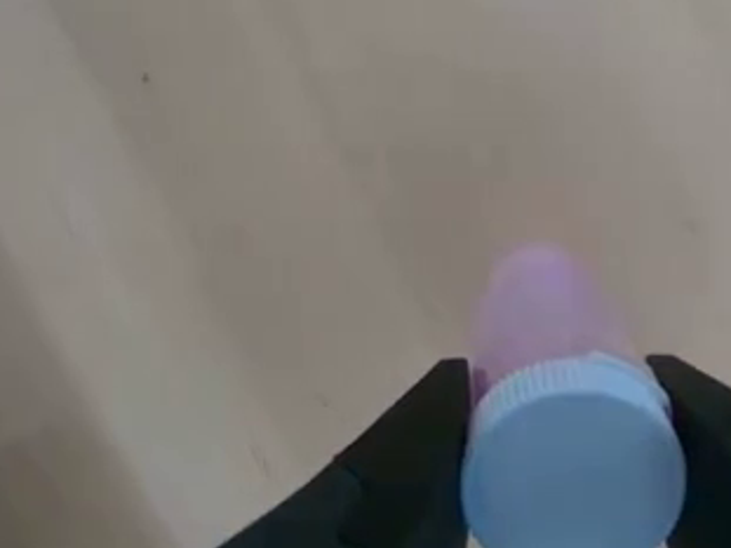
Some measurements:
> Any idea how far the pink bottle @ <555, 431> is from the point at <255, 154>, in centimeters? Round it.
14
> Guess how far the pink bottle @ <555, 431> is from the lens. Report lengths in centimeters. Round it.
8
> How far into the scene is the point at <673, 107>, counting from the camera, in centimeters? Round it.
17
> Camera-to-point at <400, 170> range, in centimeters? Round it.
19
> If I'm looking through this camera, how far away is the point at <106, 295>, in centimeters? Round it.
22
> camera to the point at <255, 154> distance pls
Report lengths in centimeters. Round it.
20
